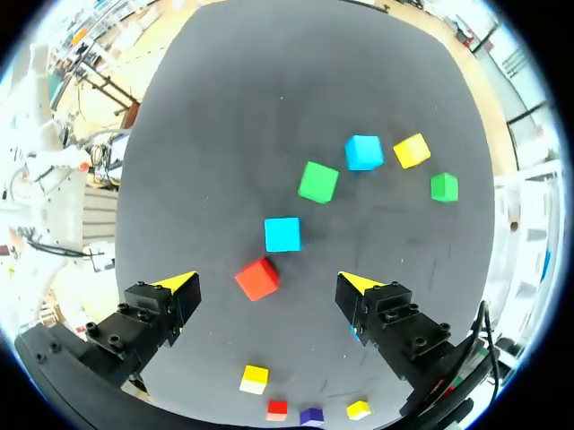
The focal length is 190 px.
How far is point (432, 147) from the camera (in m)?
0.186
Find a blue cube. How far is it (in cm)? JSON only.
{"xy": [283, 234], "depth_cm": 16.5}
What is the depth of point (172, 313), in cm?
6.5
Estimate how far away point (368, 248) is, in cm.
18.8
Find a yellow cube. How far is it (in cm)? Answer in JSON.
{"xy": [412, 150], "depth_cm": 16.3}
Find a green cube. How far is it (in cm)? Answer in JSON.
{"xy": [317, 182], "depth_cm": 16.5}
